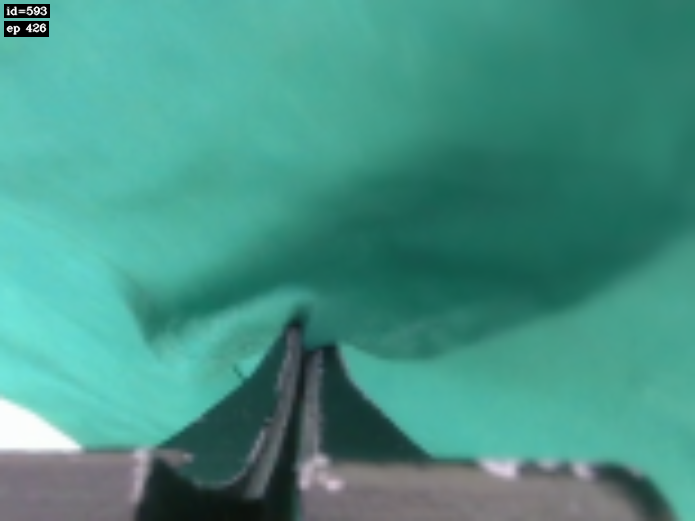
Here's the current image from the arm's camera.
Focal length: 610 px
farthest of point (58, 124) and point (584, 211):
Point (58, 124)
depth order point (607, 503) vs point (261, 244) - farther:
Point (261, 244)
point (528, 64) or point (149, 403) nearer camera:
Point (528, 64)
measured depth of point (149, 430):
26.7 cm
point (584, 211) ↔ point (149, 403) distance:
19.1 cm
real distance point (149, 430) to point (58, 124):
14.6 cm
